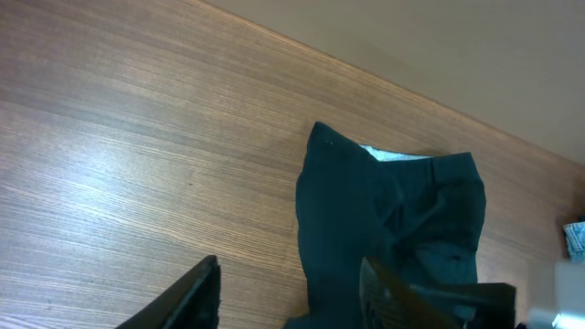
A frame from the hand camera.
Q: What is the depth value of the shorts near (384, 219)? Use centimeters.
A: 45.1 centimeters
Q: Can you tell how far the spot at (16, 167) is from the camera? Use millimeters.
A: 365 millimeters
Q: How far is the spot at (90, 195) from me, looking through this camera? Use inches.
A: 14.9 inches
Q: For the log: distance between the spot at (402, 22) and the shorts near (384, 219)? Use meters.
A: 0.297 meters
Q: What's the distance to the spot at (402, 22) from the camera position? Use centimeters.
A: 43.7 centimeters
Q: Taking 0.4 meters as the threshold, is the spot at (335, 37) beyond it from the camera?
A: Yes
